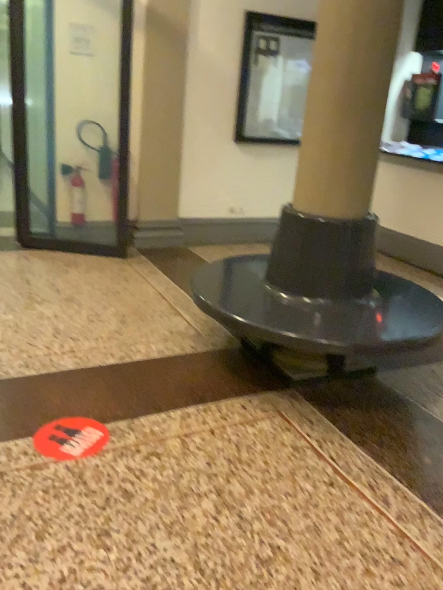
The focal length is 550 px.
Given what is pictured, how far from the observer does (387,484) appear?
216cm

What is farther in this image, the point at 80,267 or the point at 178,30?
the point at 178,30

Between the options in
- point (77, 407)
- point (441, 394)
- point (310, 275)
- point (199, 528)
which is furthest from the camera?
point (441, 394)

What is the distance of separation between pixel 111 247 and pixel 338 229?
2597 mm

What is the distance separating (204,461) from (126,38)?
3399 millimetres

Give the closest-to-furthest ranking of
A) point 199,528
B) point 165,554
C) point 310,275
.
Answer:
1. point 165,554
2. point 199,528
3. point 310,275

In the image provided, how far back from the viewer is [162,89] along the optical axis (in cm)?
488

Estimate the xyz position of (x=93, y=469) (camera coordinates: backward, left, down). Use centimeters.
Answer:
(-209, 48, 66)

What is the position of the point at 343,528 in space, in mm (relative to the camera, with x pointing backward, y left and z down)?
(-1904, -422, 807)

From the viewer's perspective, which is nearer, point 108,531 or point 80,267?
point 108,531

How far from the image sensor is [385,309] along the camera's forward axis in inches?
109

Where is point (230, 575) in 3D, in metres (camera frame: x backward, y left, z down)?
(-1.67, -0.03, 0.85)

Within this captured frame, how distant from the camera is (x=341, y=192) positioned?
2.62 meters

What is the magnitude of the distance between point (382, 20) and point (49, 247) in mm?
3347

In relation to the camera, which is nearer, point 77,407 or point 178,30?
point 77,407

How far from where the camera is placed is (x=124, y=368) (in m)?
2.87

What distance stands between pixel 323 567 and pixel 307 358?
133 cm

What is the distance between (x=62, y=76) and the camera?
4.48 m

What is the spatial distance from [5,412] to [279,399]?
126cm

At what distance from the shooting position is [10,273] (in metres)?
4.12

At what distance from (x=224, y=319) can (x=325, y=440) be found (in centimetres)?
70

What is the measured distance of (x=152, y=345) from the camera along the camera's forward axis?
10.3 feet

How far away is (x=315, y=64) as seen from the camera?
2523 millimetres
